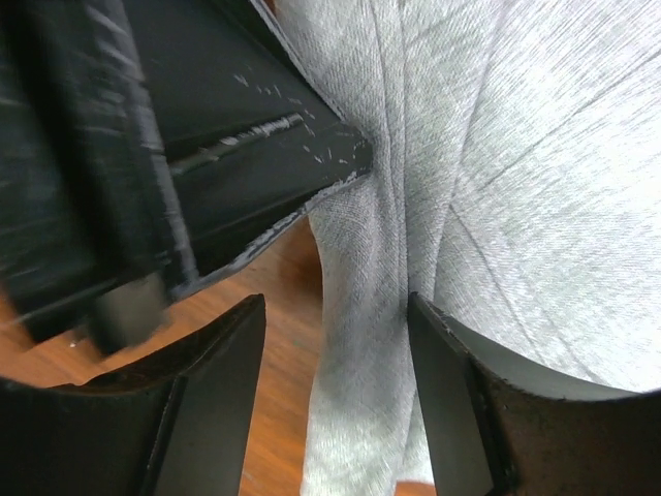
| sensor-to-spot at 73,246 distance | 50 millimeters |
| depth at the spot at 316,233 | 151 millimeters |
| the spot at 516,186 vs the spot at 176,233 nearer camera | the spot at 176,233 |
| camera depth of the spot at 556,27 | 126 millimeters |
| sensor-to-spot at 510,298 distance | 160 millimeters |
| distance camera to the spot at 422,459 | 188 millimeters |
